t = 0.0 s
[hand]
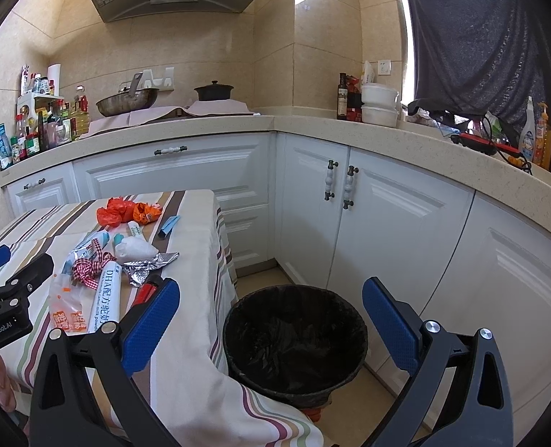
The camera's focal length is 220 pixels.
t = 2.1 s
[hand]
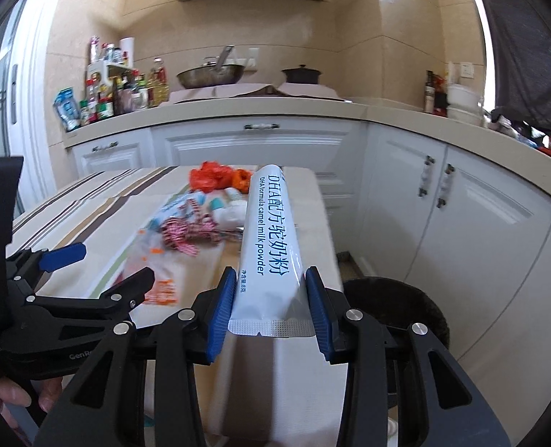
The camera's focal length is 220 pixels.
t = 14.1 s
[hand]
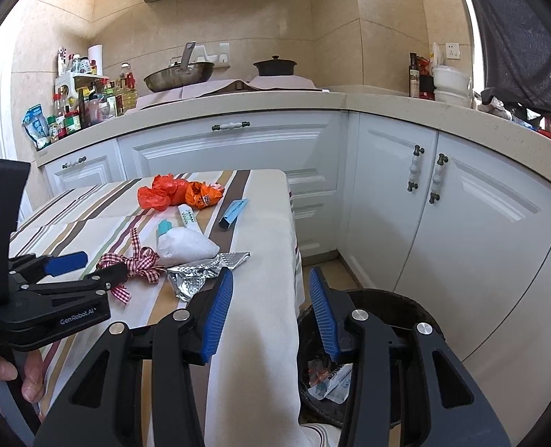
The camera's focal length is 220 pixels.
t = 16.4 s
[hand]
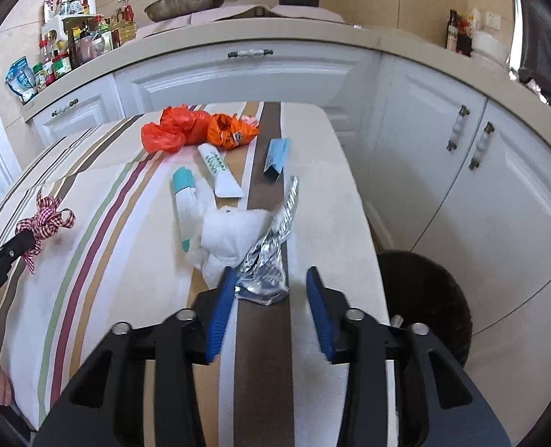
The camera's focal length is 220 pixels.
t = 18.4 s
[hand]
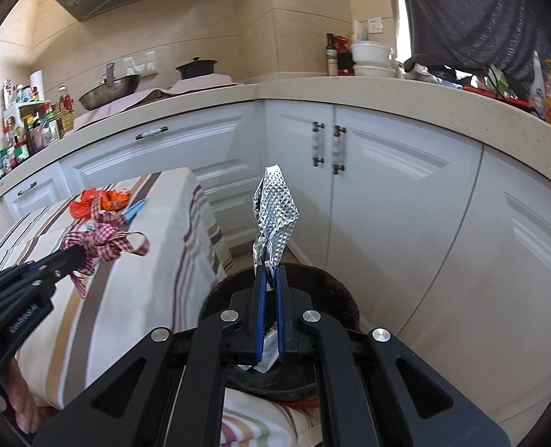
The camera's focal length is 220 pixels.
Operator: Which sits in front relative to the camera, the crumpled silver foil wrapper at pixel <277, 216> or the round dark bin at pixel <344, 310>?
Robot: the crumpled silver foil wrapper
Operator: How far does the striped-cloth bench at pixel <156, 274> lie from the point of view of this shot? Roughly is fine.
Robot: about 21 cm
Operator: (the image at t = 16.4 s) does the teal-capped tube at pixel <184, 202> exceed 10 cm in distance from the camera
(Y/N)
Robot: Y
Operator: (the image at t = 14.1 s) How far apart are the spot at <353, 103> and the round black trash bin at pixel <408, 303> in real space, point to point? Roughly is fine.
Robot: about 62 cm
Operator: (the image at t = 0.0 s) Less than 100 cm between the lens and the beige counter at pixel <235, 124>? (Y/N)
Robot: Y
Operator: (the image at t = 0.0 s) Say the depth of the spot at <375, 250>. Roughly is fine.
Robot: about 53 cm
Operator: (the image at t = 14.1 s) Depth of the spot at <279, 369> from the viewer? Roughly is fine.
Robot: about 12 cm
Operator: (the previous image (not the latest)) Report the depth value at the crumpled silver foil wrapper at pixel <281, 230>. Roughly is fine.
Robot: about 14 cm
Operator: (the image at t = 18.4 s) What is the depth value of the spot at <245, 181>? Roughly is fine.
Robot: about 89 cm
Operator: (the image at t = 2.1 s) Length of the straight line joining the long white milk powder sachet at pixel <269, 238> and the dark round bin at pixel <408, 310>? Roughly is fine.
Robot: about 43 cm
